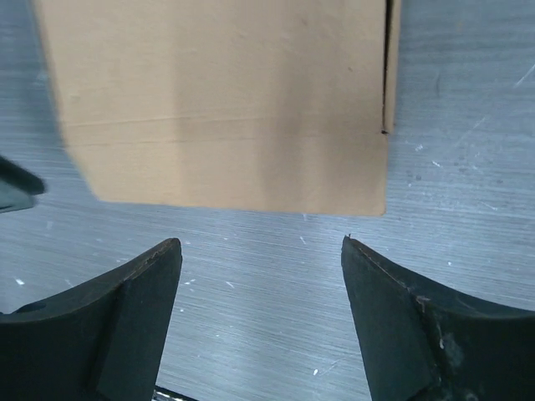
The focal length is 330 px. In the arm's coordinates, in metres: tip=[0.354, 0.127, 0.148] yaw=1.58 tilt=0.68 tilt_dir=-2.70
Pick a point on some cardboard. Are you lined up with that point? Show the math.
Cardboard: at (246, 104)
Spot straight below the gripper: (298, 201)
Error right in the picture ~ -0.036 m
Error up in the picture ~ 0.063 m
Picture right, in the arm's axes = (cos(yaw), sin(yaw)) = (cos(1.58), sin(1.58)) = (-0.009, 1.000)
Picture up, in the arm's axes = (-sin(yaw), cos(yaw)) = (-1.000, -0.009)
Move = error right * picture right + error up * picture up = -0.036 * (-0.009, 1.000) + 0.063 * (-1.000, -0.009) = (-0.063, -0.037) m
New position = tip + move = (0.354, 0.127) + (-0.063, -0.037) = (0.291, 0.090) m
Length of the move = sqrt((-0.063)**2 + (-0.037)**2) = 0.073 m
Lined up (within 0.02 m)? 0.073 >= 0.02, so no
